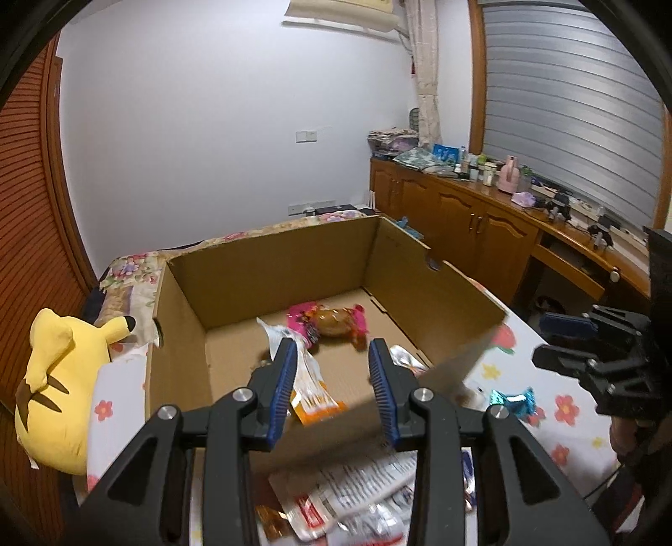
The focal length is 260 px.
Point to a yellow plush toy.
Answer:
(58,378)

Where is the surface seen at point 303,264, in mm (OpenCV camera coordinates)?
(-42, -19, 360)

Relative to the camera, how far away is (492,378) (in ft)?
0.912

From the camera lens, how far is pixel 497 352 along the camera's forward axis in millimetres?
312

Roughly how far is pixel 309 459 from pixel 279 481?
3.8cm

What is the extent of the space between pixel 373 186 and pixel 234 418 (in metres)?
2.345

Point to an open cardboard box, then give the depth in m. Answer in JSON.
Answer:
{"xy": [269, 272], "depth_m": 0.342}

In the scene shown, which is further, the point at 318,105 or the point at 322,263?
the point at 318,105

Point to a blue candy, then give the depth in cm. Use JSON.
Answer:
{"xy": [510, 400], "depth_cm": 22.9}

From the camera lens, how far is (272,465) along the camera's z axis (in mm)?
169

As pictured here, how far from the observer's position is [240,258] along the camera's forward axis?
31.4cm

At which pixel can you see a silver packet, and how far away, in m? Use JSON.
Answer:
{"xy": [403, 356], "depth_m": 0.302}

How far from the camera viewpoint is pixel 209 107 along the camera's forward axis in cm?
134.9

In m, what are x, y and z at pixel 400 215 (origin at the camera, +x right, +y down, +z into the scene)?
(0.528, -0.504, 1.967)

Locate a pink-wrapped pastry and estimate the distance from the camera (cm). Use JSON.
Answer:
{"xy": [331, 321], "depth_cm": 32.6}

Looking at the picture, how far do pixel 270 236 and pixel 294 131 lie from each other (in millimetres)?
1781

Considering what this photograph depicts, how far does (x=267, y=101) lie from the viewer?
150.7 cm

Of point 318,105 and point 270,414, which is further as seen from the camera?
point 318,105

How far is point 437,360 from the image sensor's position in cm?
29.4

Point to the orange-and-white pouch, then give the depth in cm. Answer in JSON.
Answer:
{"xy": [313, 396], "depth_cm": 23.9}

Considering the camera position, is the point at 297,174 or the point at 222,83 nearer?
the point at 222,83

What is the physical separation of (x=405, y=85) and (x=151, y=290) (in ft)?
8.061

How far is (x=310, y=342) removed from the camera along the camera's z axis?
1.058 ft
